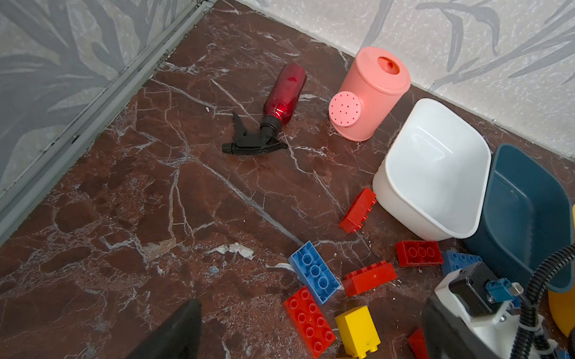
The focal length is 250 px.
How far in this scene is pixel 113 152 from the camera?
0.346 m

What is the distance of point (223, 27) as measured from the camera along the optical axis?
1.648 ft

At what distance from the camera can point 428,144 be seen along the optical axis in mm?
490

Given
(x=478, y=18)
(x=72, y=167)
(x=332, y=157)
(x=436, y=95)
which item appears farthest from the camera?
(x=436, y=95)

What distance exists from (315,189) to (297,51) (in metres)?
0.300

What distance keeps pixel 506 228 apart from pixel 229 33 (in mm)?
632

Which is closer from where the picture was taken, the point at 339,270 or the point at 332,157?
the point at 339,270

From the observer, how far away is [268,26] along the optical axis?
538 mm

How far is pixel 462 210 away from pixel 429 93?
1.021 ft

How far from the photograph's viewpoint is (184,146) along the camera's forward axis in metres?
0.372

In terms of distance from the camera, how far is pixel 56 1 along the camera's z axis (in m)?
0.322

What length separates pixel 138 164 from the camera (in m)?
0.347

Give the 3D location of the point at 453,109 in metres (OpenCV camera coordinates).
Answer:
(0.401, -0.159, 0.568)

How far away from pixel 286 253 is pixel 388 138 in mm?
293

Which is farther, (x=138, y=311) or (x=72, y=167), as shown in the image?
(x=72, y=167)

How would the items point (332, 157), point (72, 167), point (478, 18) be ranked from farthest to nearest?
point (478, 18) > point (332, 157) > point (72, 167)

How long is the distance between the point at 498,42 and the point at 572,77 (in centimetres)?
19.4

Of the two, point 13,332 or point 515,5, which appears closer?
point 13,332

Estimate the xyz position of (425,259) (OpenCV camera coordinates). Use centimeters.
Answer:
(20.9, 11.1, 36.3)

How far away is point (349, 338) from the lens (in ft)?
0.944

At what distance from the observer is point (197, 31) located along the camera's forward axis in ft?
1.575

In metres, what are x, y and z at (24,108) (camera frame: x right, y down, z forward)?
(-0.315, -0.081, 0.335)

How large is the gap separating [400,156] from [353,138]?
98 millimetres
